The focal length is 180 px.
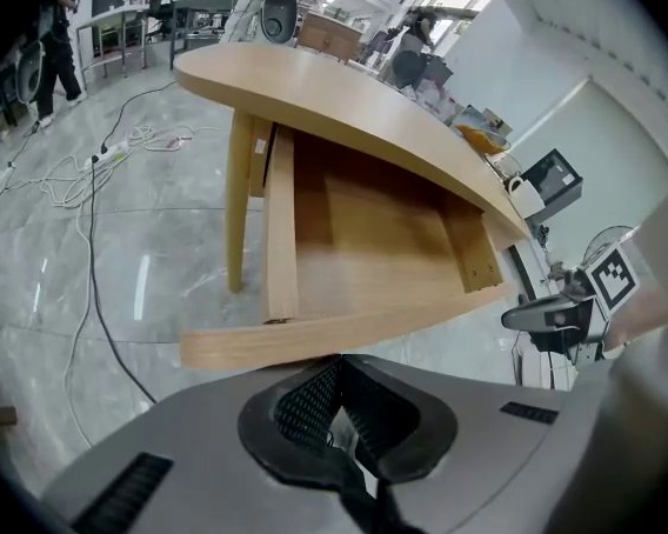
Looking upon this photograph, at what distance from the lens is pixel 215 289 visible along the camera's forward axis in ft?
1.446

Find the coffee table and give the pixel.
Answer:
[316,82]

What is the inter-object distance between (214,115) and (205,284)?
0.965 m

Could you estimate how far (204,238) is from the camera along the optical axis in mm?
477

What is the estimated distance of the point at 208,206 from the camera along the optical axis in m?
0.518

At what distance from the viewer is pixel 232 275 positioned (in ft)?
1.275

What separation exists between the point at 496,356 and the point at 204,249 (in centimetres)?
154.1

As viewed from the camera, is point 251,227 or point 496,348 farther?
point 496,348

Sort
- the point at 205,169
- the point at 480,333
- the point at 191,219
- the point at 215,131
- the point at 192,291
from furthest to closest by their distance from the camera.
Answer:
the point at 480,333 → the point at 215,131 → the point at 205,169 → the point at 191,219 → the point at 192,291

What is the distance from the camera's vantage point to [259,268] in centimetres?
50.9

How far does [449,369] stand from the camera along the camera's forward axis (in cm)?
61.6

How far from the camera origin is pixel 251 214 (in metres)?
0.565

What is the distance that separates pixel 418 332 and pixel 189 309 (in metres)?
0.778

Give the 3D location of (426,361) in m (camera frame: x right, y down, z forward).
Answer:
(0.354, 0.371, 0.593)

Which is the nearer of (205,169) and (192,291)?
(192,291)

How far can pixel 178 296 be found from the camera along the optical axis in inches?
15.48

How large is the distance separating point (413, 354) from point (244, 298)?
60.5cm

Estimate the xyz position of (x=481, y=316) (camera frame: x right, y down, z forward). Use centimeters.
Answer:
(89.0, 31.2, 86.2)
